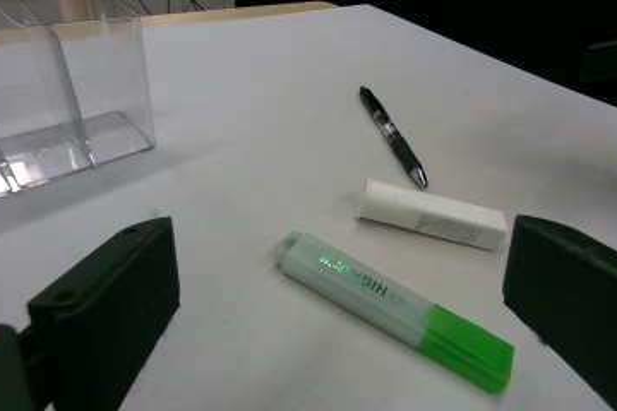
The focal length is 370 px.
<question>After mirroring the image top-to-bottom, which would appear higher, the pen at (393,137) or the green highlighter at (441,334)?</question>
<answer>the green highlighter</answer>
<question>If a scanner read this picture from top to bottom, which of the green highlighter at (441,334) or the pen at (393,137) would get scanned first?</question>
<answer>the pen</answer>
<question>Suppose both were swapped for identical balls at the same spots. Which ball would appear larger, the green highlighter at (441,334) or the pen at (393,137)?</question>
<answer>the green highlighter</answer>
